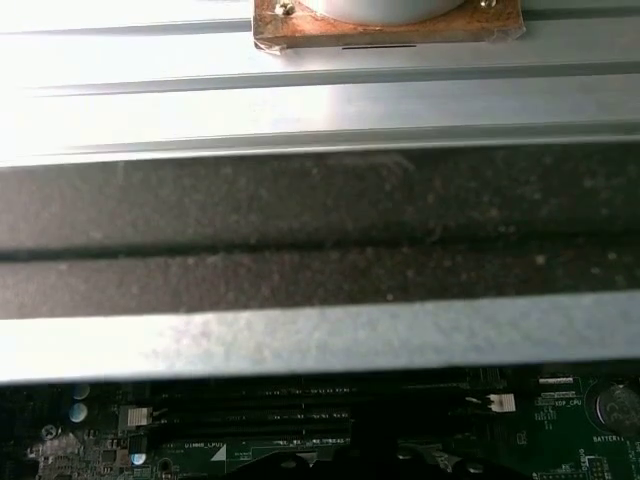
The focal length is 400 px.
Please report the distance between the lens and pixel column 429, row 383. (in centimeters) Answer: 17.0 centimeters
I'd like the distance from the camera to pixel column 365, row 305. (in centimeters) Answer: 3.3 centimeters
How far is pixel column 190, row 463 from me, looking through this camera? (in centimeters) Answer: 16.6 centimeters
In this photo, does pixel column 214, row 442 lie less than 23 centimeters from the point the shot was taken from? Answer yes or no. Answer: yes
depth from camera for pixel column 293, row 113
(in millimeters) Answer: 228 millimeters
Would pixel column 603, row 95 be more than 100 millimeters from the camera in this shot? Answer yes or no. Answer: yes
